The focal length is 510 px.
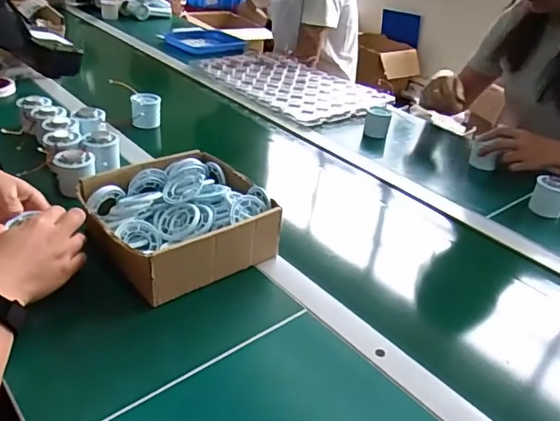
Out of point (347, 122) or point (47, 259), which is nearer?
point (47, 259)

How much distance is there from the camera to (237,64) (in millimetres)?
1393

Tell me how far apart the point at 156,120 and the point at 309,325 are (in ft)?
1.975

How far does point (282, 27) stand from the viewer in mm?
1765

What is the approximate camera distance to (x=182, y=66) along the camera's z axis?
1.372 metres

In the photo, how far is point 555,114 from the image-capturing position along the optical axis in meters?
0.984

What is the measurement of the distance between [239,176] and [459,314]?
815 mm

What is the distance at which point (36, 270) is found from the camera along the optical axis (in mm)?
507

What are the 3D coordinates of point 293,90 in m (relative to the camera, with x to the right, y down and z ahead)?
(0.033, -0.294, 1.255)

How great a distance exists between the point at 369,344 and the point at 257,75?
37.28 inches

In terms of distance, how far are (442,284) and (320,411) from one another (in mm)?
794

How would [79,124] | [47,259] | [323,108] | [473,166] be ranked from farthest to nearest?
[323,108] → [473,166] → [79,124] → [47,259]

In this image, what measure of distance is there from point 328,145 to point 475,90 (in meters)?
0.438

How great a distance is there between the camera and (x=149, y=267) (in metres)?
0.541

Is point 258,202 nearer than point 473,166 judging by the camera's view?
Yes

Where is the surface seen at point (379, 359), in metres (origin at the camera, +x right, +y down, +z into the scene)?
(0.105, 0.157, 0.538)

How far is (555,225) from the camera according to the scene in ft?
2.828

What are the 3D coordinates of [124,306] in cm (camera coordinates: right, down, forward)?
(-17.3, 10.7, 56.9)

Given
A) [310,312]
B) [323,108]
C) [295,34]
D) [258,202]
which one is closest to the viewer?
[310,312]

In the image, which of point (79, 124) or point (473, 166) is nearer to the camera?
point (79, 124)

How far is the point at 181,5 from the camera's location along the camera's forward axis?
2.711m

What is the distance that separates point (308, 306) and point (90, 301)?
0.246 metres

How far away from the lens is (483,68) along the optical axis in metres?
1.200
